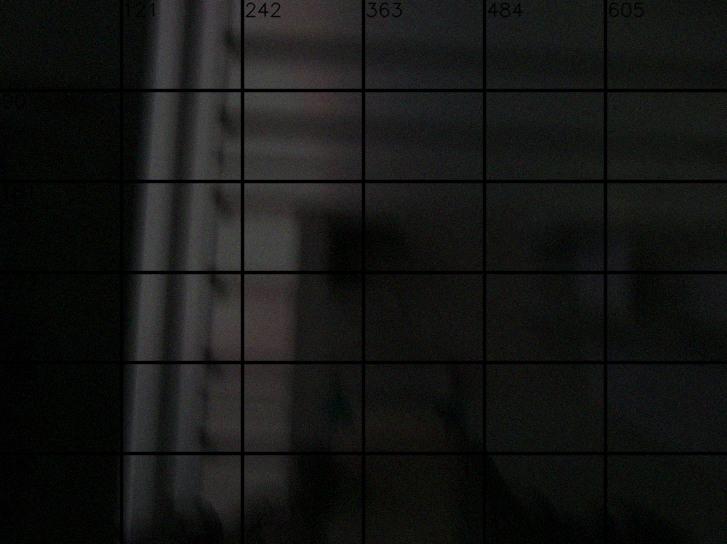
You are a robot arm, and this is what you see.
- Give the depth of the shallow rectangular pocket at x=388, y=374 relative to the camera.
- About 22 centimeters
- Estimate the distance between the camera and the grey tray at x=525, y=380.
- About 23 centimeters
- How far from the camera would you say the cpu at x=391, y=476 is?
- About 15 centimeters
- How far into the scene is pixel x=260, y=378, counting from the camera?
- About 24 centimeters
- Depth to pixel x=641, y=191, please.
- About 24 centimeters
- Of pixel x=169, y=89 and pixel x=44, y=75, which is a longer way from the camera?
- Pixel x=44, y=75
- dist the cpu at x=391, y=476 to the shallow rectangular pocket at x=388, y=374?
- About 7 centimeters
